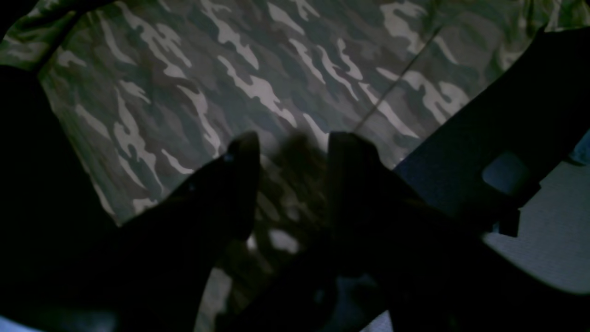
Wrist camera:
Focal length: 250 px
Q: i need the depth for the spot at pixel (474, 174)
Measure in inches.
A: 7.8 in.
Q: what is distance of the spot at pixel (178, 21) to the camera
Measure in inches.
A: 10.1 in.
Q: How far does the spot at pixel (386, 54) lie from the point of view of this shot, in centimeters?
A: 22.3 cm.
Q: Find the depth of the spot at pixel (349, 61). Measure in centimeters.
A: 22.8 cm.
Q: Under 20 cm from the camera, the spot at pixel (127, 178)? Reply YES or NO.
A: NO.
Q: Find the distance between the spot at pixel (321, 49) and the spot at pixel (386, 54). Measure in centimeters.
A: 5.9 cm.
